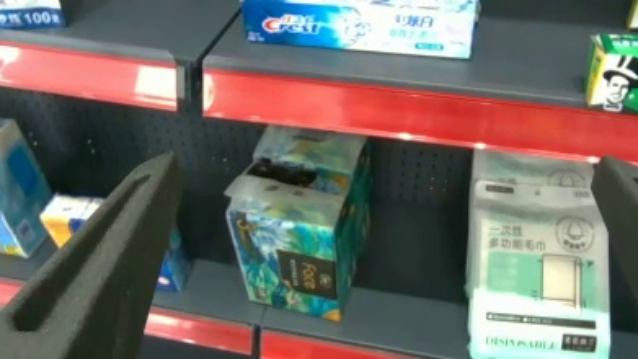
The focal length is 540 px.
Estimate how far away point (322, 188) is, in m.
0.64
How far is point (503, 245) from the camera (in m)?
0.70
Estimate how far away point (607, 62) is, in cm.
38.5
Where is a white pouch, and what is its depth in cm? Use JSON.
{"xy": [536, 276], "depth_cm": 68.7}
